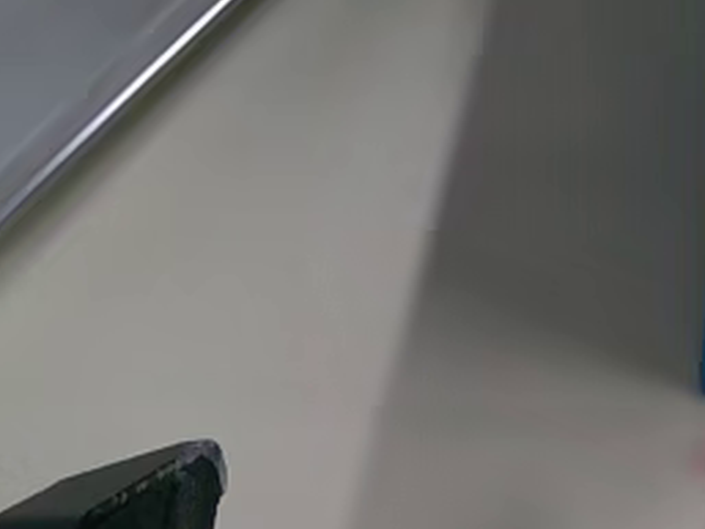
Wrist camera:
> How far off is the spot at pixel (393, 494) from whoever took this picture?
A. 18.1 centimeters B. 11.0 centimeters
A
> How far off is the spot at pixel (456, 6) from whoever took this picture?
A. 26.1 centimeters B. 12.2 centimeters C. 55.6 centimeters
A
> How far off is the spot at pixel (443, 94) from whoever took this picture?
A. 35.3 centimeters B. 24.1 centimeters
B
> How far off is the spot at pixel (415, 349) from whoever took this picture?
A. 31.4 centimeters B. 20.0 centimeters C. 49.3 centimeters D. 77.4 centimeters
B
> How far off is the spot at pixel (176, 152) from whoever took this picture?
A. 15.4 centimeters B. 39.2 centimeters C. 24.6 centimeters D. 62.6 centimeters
C
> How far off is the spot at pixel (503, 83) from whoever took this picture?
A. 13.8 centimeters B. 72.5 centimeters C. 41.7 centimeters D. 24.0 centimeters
D
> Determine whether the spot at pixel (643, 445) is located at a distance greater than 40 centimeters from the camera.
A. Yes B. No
B
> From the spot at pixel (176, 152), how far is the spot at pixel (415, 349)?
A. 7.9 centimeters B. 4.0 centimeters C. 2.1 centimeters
A
